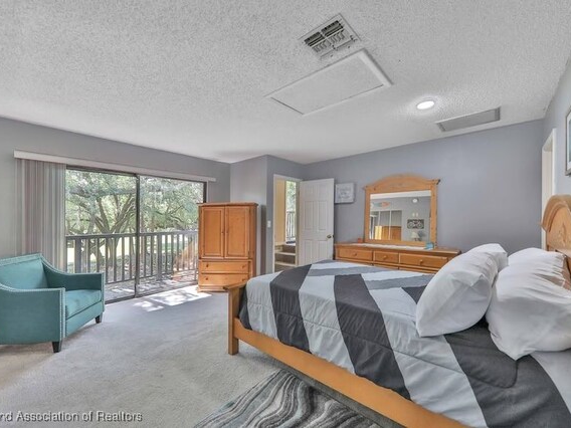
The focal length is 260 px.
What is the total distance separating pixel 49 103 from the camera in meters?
2.42

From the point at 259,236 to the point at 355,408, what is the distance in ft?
10.6

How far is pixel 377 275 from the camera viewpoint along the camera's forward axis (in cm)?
237

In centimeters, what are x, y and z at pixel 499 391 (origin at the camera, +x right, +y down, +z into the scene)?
(86, 72, 106)

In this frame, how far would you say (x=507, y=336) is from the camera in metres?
1.14

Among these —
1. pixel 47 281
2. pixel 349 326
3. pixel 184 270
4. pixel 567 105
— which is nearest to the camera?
pixel 349 326

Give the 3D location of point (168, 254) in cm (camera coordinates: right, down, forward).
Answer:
(-219, 76, 472)

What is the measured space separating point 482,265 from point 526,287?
0.78 ft

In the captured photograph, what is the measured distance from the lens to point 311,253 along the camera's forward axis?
4901 millimetres

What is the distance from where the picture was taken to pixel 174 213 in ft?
15.7

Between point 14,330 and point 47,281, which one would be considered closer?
point 14,330

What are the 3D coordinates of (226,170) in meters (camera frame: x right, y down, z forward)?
(-1.19, -0.88, 5.14)

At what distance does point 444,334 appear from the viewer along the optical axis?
4.22 feet

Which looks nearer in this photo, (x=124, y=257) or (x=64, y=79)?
(x=64, y=79)

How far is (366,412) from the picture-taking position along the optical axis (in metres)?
1.62

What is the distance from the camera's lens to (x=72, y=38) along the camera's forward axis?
1546mm

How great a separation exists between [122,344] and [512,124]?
4896mm

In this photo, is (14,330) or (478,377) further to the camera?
(14,330)

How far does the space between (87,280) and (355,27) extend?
3.52 m

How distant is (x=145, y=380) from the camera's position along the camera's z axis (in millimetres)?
1896

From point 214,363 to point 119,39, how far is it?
2.45 meters

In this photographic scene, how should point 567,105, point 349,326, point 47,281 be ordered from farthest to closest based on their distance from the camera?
point 47,281 > point 567,105 > point 349,326

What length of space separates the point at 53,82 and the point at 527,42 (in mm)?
3415
